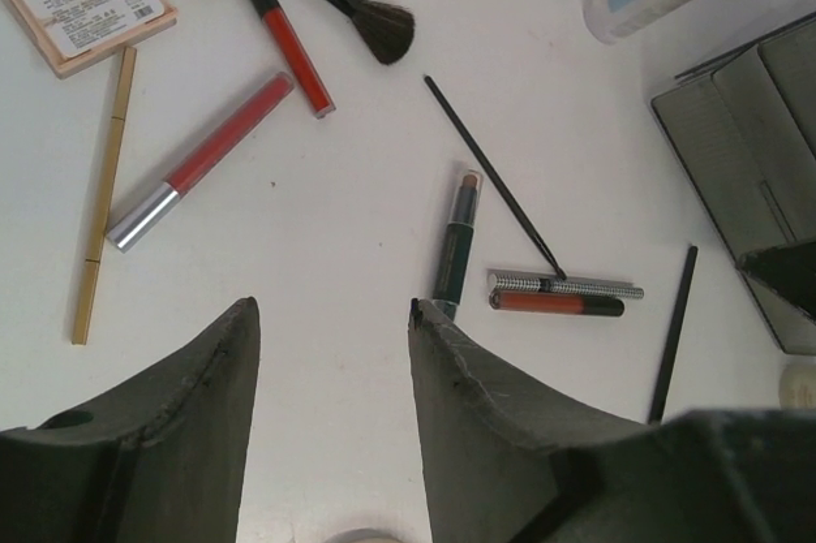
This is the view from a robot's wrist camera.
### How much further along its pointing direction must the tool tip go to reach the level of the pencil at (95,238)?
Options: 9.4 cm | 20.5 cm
9.4 cm

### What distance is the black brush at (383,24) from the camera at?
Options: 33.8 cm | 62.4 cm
33.8 cm

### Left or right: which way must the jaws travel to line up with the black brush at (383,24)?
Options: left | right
right

